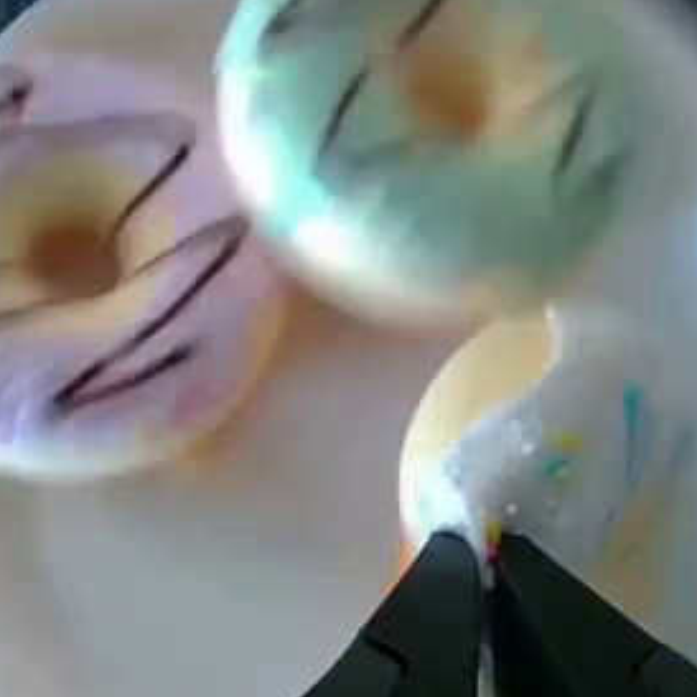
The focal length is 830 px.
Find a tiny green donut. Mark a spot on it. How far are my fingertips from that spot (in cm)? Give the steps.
Where the fingertips would meet: at (501, 583), depth: about 11.0 cm
Tiny green donut: at (433, 110), depth: about 15.3 cm
Ahead = object depth - fingertip depth = 15.3 - 11.0 = 4.3 cm
Right of the fingertips: about -0.9 cm
Down from the fingertips: about -8.0 cm
Straight-line distance = sqrt(ahead^2 + right^2 + down^2) = sqrt(4.3^2 + (-0.9)^2 + (-8.0)^2) = 9.1 cm
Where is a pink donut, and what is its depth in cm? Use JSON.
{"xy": [49, 288], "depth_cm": 15.1}
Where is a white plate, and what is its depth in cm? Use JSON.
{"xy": [133, 606], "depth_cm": 17.3}
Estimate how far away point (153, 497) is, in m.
0.178
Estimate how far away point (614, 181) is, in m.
0.160
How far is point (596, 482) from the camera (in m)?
0.112
